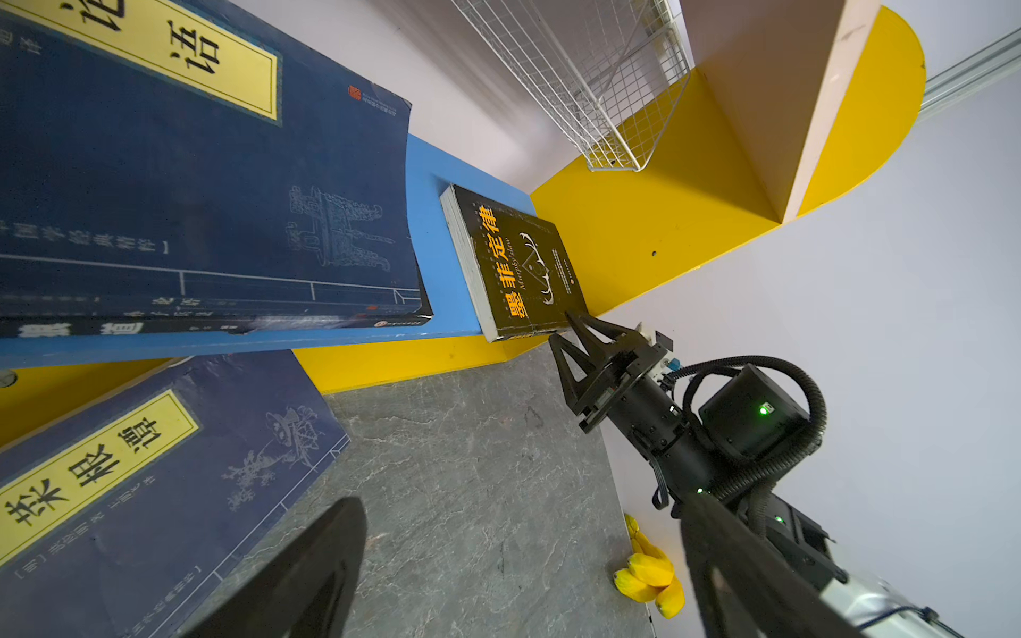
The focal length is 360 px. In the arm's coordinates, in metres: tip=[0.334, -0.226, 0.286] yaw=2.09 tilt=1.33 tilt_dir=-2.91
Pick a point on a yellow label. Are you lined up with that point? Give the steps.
Yellow label: at (147, 32)
Spot straight below the gripper: (186, 604)
Gap right in the image ≈ -0.145 m
Gap up in the image ≈ 0.149 m
Image right, in the arm's axes = (cos(yaw), sin(yaw)) = (cos(2.09), sin(2.09)) = (-0.496, 0.868)
Image up, in the arm's axes = (-sin(yaw), cos(yaw)) = (-0.868, -0.496)
Move = gap right × image right + gap up × image up = -0.145 × (-0.496, 0.868) + 0.149 × (-0.868, -0.496) = (-0.057, -0.200) m
New position = tip + move = (0.334, -0.226) + (-0.057, -0.200) = (0.277, -0.426) m
Length of the move = √((-0.057)² + (-0.200)²) = 0.208 m
Lined up (within 0.02 m)? 0.208 ≥ 0.02, so no
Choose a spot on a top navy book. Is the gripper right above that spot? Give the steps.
Top navy book: at (203, 156)
Spot straight below the gripper: (186, 604)
Gap right in the image ≈ -0.110 m, after correcting for the viewing angle (in raw pixels, the point is right of the landing spot)
Gap up in the image ≈ 0.124 m
Image right, in the arm's axes = (cos(yaw), sin(yaw)) = (cos(2.09), sin(2.09)) = (-0.496, 0.868)
Image up, in the arm's axes = (-sin(yaw), cos(yaw)) = (-0.868, -0.496)
Move = gap right × image right + gap up × image up = -0.110 × (-0.496, 0.868) + 0.124 × (-0.868, -0.496) = (-0.053, -0.157) m
New position = tip + move = (0.334, -0.226) + (-0.053, -0.157) = (0.281, -0.383) m
Length of the move = √((-0.053)² + (-0.157)²) = 0.166 m
Lined up (within 0.02 m)? 0.166 ≥ 0.02, so no
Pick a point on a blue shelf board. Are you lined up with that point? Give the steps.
Blue shelf board: at (437, 169)
Spot straight below the gripper: (186, 604)
Gap right in the image ≈ 0.010 m
Gap up in the image ≈ 0.330 m
Image right, in the arm's axes = (cos(yaw), sin(yaw)) = (cos(2.09), sin(2.09)) = (-0.496, 0.868)
Image up, in the arm's axes = (-sin(yaw), cos(yaw)) = (-0.868, -0.496)
Move = gap right × image right + gap up × image up = 0.010 × (-0.496, 0.868) + 0.330 × (-0.868, -0.496) = (-0.291, -0.155) m
New position = tip + move = (0.334, -0.226) + (-0.291, -0.155) = (0.043, -0.381) m
Length of the move = √((-0.291)² + (-0.155)²) = 0.330 m
Lined up (within 0.02 m)? 0.330 ≥ 0.02, so no
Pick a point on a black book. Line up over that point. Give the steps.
Black book: at (512, 255)
Spot straight below the gripper: (186, 604)
Gap right in the image ≈ 0.108 m
Gap up in the image ≈ 0.274 m
Image right, in the arm's axes = (cos(yaw), sin(yaw)) = (cos(2.09), sin(2.09)) = (-0.496, 0.868)
Image up, in the arm's axes = (-sin(yaw), cos(yaw)) = (-0.868, -0.496)
Move = gap right × image right + gap up × image up = 0.108 × (-0.496, 0.868) + 0.274 × (-0.868, -0.496) = (-0.291, -0.042) m
New position = tip + move = (0.334, -0.226) + (-0.291, -0.042) = (0.043, -0.268) m
Length of the move = √((-0.291)² + (-0.042)²) = 0.294 m
Lined up to begin with (within 0.02 m)? 0.294 ≥ 0.02, so no
